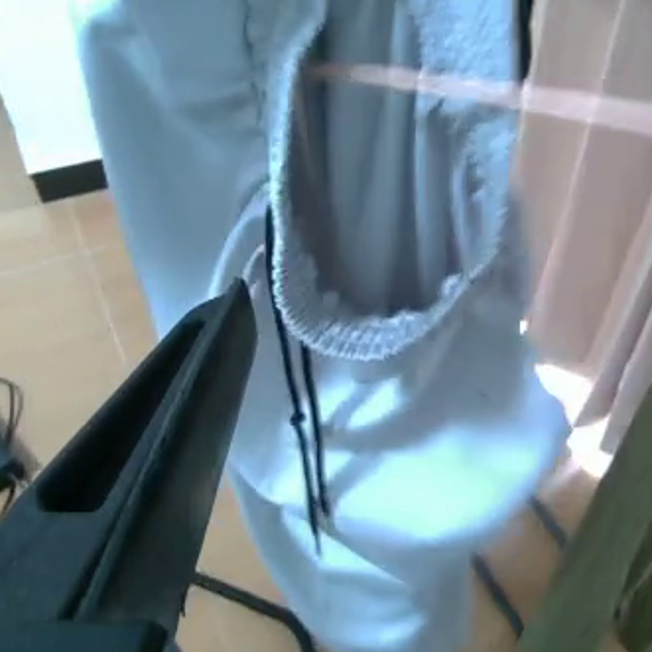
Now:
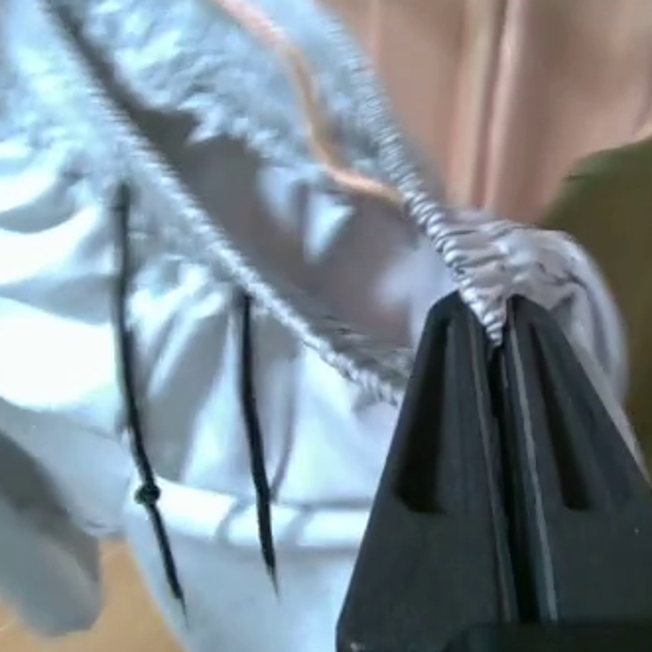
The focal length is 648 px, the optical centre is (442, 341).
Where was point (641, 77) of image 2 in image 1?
out of view
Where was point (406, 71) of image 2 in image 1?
[640, 62]
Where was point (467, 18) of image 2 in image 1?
out of view
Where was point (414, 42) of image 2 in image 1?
out of view
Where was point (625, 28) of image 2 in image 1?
out of view
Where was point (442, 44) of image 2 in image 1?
out of view
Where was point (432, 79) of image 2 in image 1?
out of view
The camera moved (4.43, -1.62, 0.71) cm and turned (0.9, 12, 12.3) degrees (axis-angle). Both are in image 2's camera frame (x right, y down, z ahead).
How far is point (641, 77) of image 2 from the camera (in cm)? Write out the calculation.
In image 1: out of view, so can't triangulate
Estimated depth ≈ 68.5 cm
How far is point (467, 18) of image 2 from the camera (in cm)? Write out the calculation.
In image 1: out of view, so can't triangulate
Estimated depth ≈ 76.4 cm
